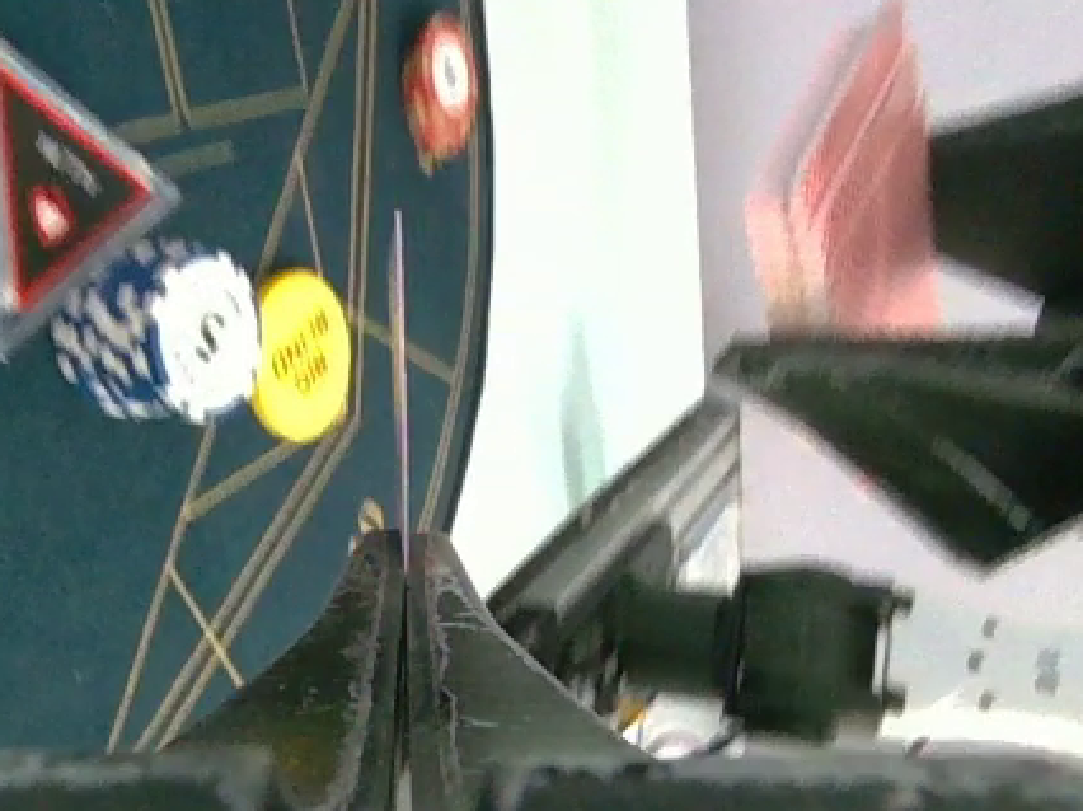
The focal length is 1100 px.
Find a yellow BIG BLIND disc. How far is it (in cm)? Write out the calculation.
Position in the image: (306, 377)
Endpoints: (298, 441), (310, 274)
Apparent size = √((310 − 298)² + (441 − 274)²) = 167 px
Actual size ≈ 5.2 cm
Distance from the camera = focal length × actual size / apparent size = 1100 × 5.2 / 167 = 34.3 cm
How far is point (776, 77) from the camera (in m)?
0.772
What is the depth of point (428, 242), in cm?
41.6
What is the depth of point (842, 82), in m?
0.229
